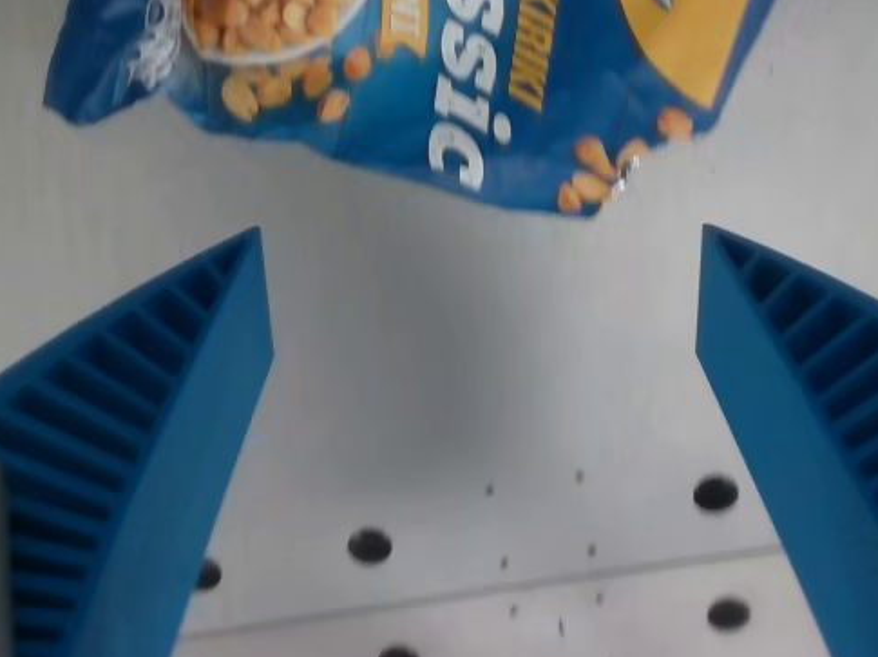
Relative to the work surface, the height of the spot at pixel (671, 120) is 35 millimetres.
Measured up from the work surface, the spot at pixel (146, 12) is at 42 millimetres.
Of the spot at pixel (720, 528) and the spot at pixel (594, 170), the spot at pixel (720, 528) is lower.
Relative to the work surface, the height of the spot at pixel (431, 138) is 17 millimetres.
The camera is 362 millimetres above the work surface.
